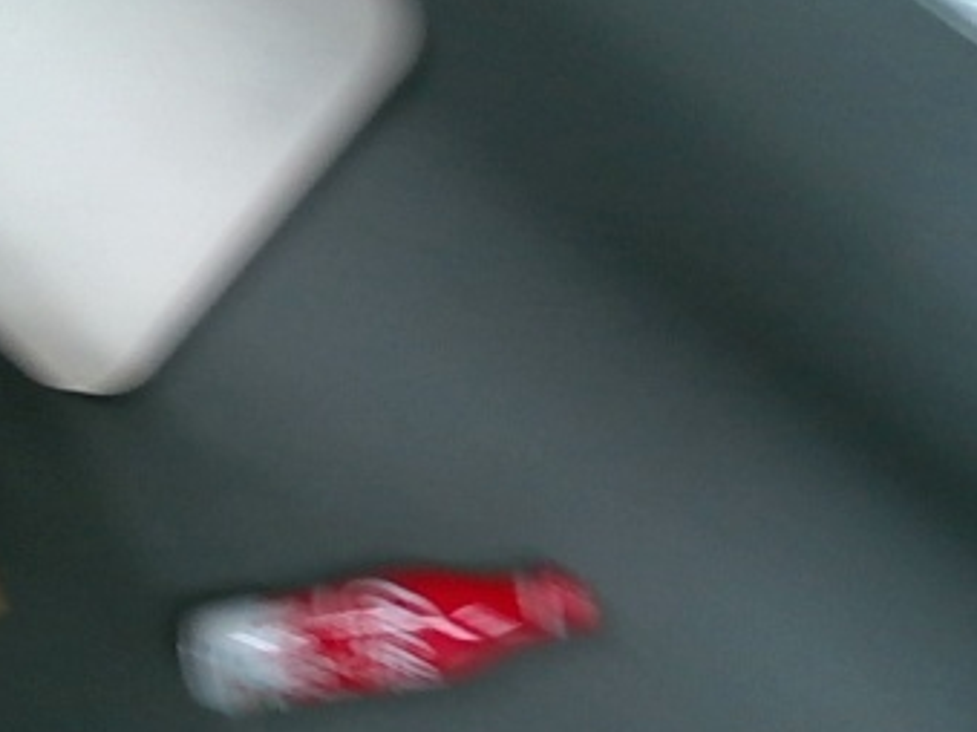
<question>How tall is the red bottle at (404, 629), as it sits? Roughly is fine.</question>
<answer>about 50 millimeters</answer>
